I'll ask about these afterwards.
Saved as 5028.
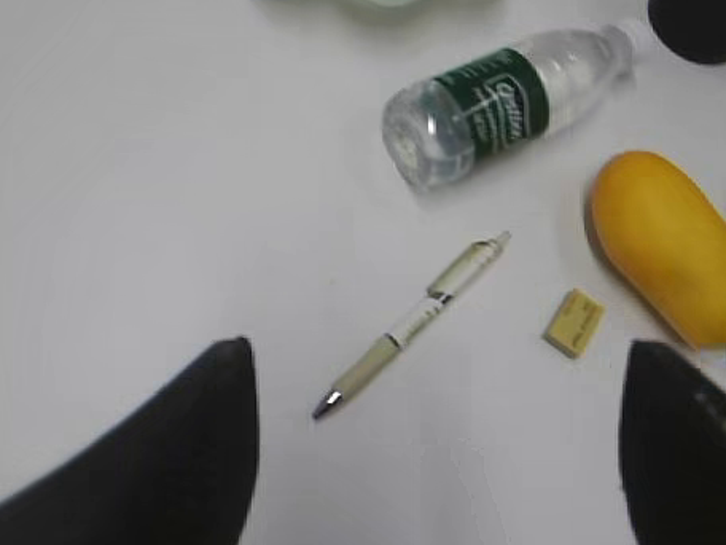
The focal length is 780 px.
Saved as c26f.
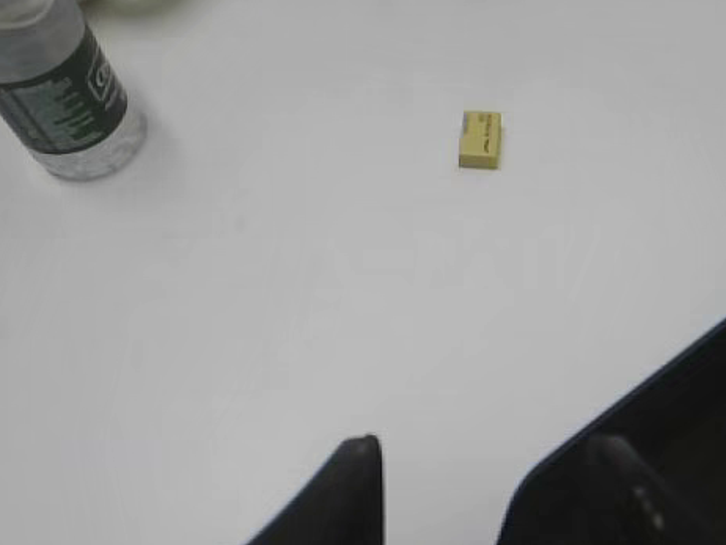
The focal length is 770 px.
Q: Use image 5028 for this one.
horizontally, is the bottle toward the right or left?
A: right
